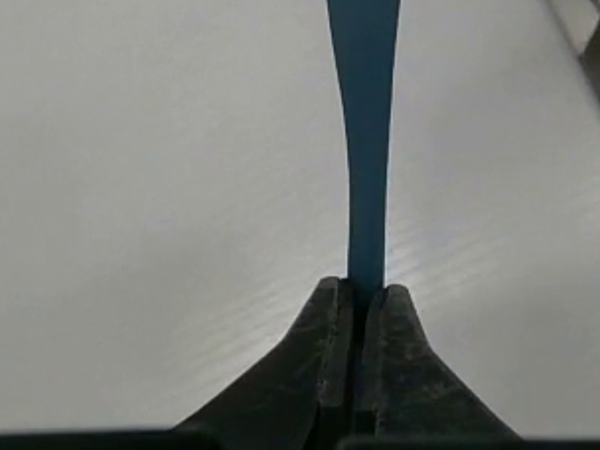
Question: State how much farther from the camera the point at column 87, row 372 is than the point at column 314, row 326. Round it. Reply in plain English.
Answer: It's 7 inches deeper.

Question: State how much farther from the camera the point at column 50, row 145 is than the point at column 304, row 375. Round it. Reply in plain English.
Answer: It's 9 inches deeper.

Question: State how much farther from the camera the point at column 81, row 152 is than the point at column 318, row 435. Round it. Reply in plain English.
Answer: It's 9 inches deeper.

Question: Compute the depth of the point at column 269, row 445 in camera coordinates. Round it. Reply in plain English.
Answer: I'd say 3 inches.

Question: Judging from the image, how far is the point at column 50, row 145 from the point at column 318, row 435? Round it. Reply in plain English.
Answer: 10 inches or so.

